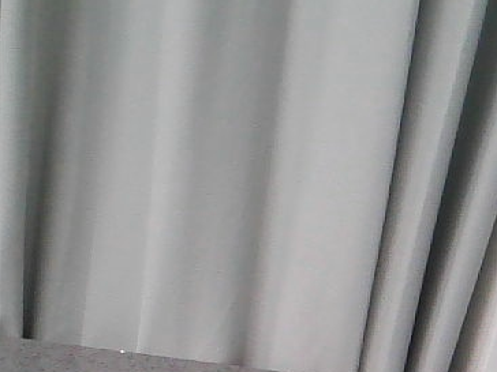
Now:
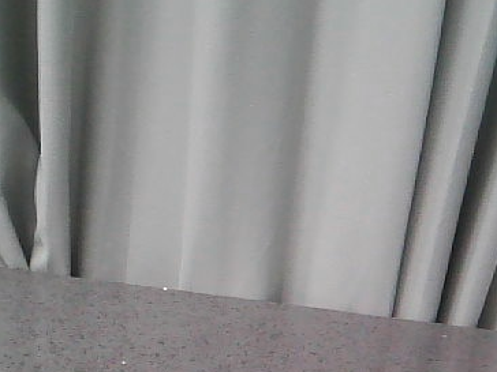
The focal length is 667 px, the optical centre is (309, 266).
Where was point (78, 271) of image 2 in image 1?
[31, 335]
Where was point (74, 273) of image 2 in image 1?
[26, 336]
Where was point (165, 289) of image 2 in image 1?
[122, 352]
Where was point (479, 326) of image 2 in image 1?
out of view
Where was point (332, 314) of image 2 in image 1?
out of view
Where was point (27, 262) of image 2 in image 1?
out of view
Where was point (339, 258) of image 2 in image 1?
[303, 320]
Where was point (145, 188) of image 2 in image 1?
[104, 248]
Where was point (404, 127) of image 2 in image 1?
[369, 191]
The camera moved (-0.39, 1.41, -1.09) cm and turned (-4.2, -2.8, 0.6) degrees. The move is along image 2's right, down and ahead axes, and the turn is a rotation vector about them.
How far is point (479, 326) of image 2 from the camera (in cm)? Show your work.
Same point in image 1: out of view, so can't triangulate
Depth by eye ≈ 75.3 cm
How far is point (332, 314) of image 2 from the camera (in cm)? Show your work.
Same point in image 1: out of view, so can't triangulate
Depth by eye ≈ 71.1 cm
